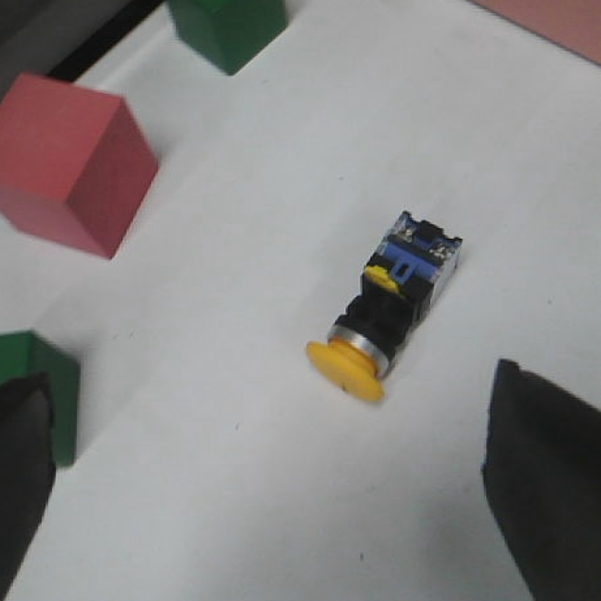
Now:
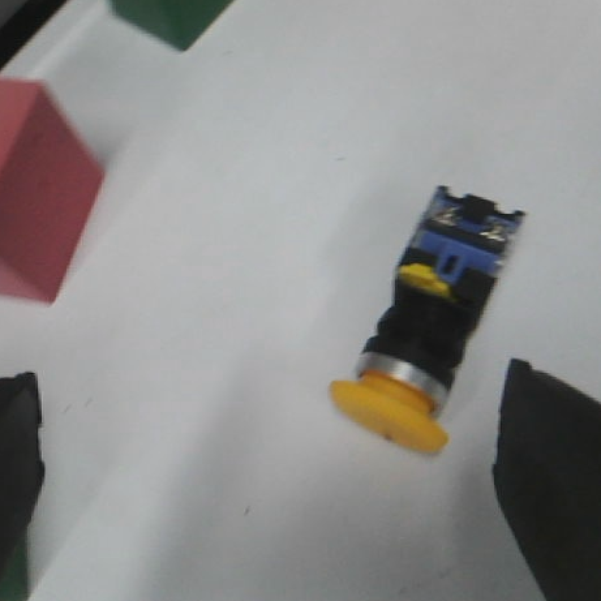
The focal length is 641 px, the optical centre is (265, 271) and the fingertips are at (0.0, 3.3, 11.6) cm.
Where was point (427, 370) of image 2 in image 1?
[375, 343]
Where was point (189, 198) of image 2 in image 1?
[221, 194]
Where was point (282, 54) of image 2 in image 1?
[307, 87]
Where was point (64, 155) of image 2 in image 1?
[132, 151]
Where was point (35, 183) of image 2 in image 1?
[110, 170]
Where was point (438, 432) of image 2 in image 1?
[379, 390]
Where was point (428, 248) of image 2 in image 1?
[388, 256]
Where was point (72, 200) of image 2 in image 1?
[133, 184]
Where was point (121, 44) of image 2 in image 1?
[181, 65]
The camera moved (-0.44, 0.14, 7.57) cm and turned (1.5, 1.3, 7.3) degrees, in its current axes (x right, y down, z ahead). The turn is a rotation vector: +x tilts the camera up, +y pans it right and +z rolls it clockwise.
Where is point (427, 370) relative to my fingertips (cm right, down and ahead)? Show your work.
Same point in image 1: (375, 343)
Lens distortion: small
With the camera's turn undone = (375, 343) rotated by (-1.5, -1.3, -7.3) degrees = (370, 346)
Disparity in x = 370 - 427 = -57 px
Pixels from centre = 370 - 265 = 105 px
Depth = (focal length × move right - pixels from centre × move ahead) / disparity = (641 × (-0.44) - 105 × 7.57) / (-57) = (-282.04 - 794.85) / (-57) = -1076.89 / (-57) = 18.9 cm
Right of the camera = (x - centre x) × depth / focal length = (427 - 265) × 18.9 / 641 = 4.8 cm
Down from the camera = (y - centre y) × depth / focal length = (370 - 271) × 18.9 / 641 = 2.9 cm
Offset = (right, down, depth) - fingertips = (4.8, 2.9, 18.9) - (0.0, 3.3, 11.6) = (4.8, -0.4, 7.3) cm
Between the fingers? no
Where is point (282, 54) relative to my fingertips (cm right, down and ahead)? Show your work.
Same point in image 1: (307, 87)
Lens distortion: small
With the camera's turn undone = (307, 87) rotated by (-1.5, -1.3, -7.3) degrees = (270, 102)
Disparity in y = 102 - 54 = 48 px
Pixels from centre = 102 - 271 = -169 px
Depth = (focal length × move down - pixels from centre × move ahead) / disparity = (641 × 0.14 - (-169) × 7.57) / 48 = (89.74 - (-1279.33)) / 48 = 1369.07 / 48 = 28.5 cm
Right of the camera = (x - centre x) × depth / focal length = (282 - 265) × 28.5 / 641 = 0.8 cm
Down from the camera = (y - centre y) × depth / focal length = (54 - 271) × 28.5 / 641 = -9.6 cm
Offset = (right, down, depth) - fingertips = (0.8, -9.6, 28.5) - (0.0, 3.3, 11.6) = (0.8, -12.9, 16.9) cm
Between the fingers? no
